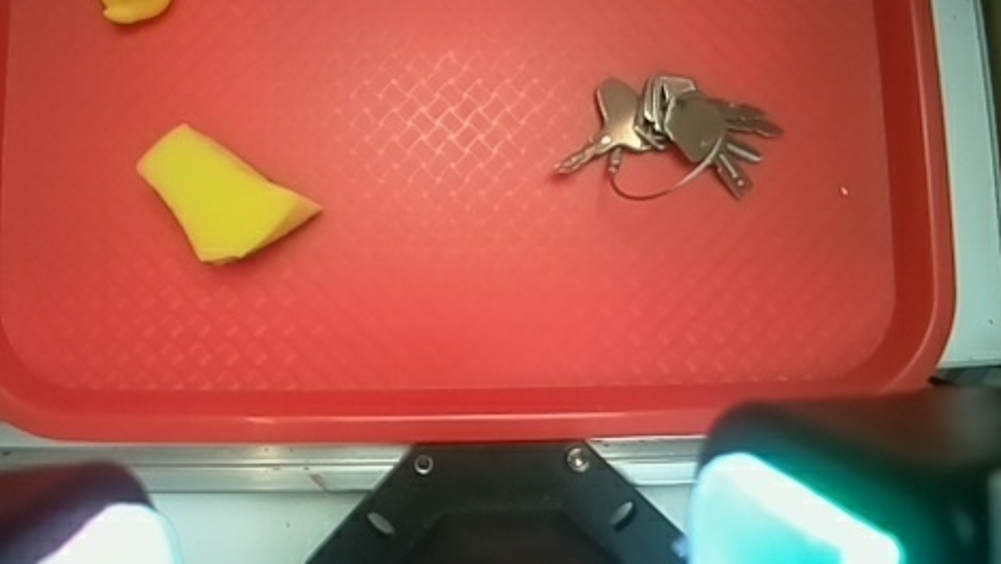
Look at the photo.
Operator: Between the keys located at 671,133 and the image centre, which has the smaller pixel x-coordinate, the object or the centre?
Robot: the centre
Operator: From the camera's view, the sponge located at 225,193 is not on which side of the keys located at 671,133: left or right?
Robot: right
